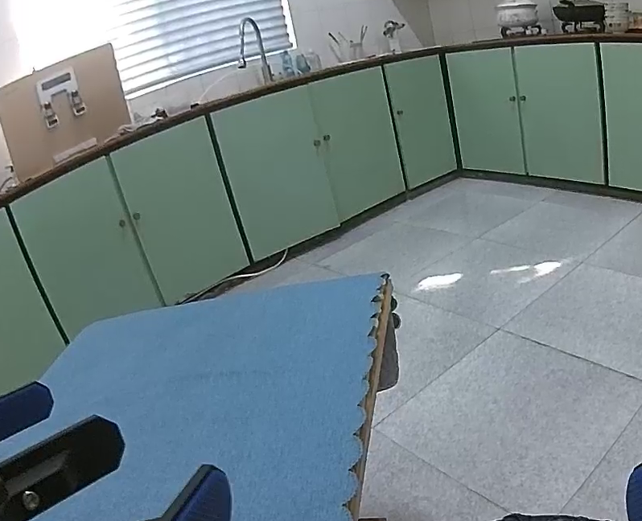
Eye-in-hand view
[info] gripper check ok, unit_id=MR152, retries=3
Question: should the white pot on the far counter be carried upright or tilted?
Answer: upright

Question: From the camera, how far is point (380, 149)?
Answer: The scene depth at point (380, 149) is 8.1 feet.

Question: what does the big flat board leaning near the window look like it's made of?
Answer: brown cardboard or wood

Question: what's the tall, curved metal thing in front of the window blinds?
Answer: faucet

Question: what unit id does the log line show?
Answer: the unit id in the log is MR152.

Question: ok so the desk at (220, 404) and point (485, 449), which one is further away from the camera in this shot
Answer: Of the desk at (220, 404) and point (485, 449), the more remote from the camera is point (485, 449).

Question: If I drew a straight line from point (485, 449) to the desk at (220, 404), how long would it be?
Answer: From point (485, 449) to the desk at (220, 404) it is 2.3 feet.

